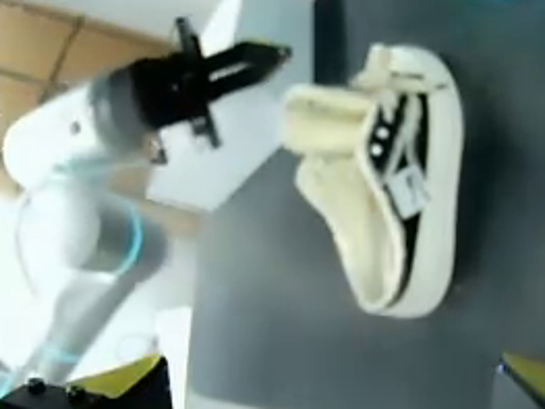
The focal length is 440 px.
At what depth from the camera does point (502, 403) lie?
0.304 feet

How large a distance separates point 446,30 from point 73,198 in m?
0.426

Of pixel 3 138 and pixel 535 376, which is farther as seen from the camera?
pixel 3 138

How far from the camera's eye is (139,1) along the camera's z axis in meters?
1.975

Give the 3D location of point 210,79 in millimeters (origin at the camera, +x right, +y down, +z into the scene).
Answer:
(-61, -117, 405)

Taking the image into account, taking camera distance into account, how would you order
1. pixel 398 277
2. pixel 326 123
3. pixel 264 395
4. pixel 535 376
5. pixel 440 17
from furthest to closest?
pixel 264 395, pixel 440 17, pixel 326 123, pixel 398 277, pixel 535 376

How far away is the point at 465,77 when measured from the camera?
37.0cm

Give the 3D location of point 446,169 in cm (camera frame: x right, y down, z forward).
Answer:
(14.3, -3.0, 34.3)

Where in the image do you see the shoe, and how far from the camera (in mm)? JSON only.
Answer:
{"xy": [386, 185], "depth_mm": 326}

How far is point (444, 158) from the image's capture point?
1.130ft

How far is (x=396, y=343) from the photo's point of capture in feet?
1.191

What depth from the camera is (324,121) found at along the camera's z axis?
1.232 ft

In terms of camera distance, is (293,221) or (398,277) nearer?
(398,277)

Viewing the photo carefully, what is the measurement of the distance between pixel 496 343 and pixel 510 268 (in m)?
0.056

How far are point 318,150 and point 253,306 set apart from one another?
32.5 centimetres

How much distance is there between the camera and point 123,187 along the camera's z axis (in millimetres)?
1556

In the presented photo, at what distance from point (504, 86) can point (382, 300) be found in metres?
0.206

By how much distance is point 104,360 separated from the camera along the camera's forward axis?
1506 mm
